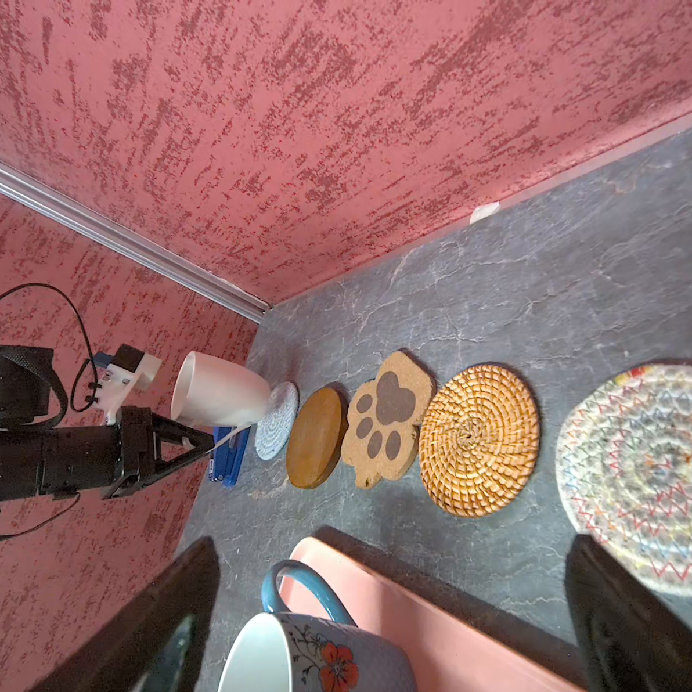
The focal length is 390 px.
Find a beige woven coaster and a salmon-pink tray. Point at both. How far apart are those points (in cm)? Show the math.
Beige woven coaster: at (480, 429), depth ≈ 29.1 cm
Salmon-pink tray: at (460, 663), depth ≈ 23.7 cm
Offset across the image ≈ 12.4 cm
Depth offset = 29.1 - 23.7 = 5.4 cm
Total distance = √(offset across the image² + depth offset²) = √(12.4² + 5.4²) = 13.5 cm
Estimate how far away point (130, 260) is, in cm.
72.0
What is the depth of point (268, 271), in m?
0.707
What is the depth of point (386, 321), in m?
0.453
